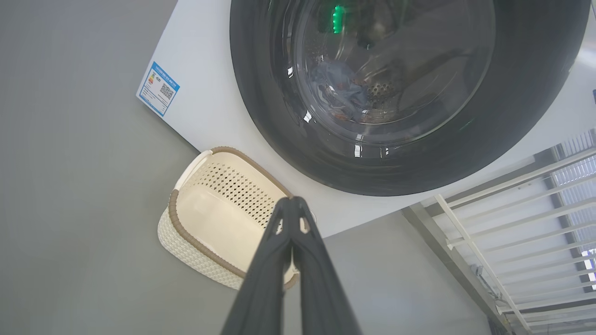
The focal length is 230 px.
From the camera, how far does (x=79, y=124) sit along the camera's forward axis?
1.332 ft

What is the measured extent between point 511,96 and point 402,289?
0.915 meters

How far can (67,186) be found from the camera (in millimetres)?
353

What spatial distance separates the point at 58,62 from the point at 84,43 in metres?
0.086

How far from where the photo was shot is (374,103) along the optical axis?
1.522 feet

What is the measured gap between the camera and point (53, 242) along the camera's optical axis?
1.014ft

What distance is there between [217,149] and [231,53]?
176 mm

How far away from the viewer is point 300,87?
0.401m

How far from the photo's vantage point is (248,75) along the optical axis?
1.219 ft

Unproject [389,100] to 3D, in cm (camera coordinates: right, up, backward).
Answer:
(17.9, 12.0, -44.3)

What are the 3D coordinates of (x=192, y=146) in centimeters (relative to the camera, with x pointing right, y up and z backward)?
(-26.3, 3.9, -56.0)

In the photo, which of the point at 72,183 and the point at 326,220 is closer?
the point at 72,183

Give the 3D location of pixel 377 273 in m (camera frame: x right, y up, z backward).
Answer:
(0.307, -0.430, -0.870)

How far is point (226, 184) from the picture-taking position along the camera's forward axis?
529 mm

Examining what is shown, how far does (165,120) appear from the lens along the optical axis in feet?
1.677

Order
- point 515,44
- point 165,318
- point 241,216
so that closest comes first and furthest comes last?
point 515,44, point 165,318, point 241,216

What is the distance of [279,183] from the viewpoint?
1.724 feet

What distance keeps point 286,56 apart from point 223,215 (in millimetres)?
380

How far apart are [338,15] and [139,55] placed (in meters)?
0.505

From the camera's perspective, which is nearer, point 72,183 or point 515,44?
point 515,44

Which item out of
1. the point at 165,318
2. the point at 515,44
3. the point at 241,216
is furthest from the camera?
the point at 241,216

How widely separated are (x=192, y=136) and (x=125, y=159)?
0.451 feet
